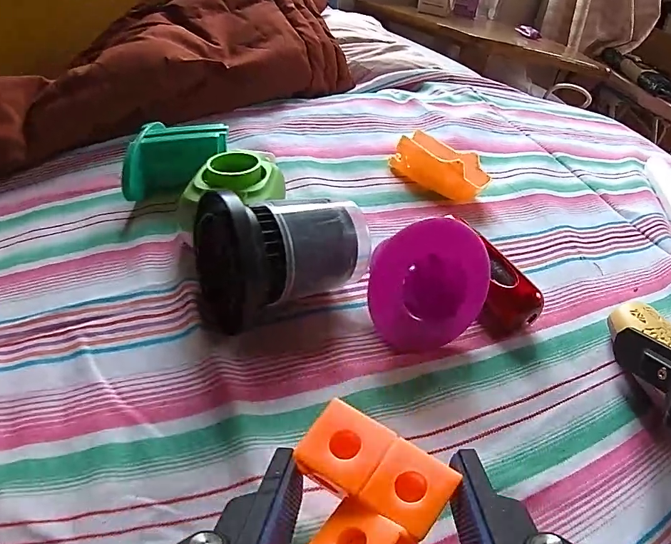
<question>Relative to the camera, is the point at (346, 171) farther off than the point at (572, 10)?
(A) No (B) Yes</question>
<answer>(A)</answer>
<question>Depth reading at the point at (633, 168)?
(A) 25.9 cm (B) 40.0 cm</question>
<answer>(B)</answer>
<question>How far does the camera sit from the point at (264, 175)?
(A) 5.2 cm (B) 22.3 cm (C) 10.8 cm (D) 46.0 cm</question>
<answer>(B)</answer>
<question>How far is the point at (287, 32) to the point at (572, 10)?
(A) 139.4 cm (B) 930.4 cm (C) 494.1 cm (D) 262.4 cm</question>
<answer>(A)</answer>
<question>Check whether the distance from the camera to the point at (382, 317) exceeds 7.1 cm.
(A) Yes (B) No</question>
<answer>(A)</answer>
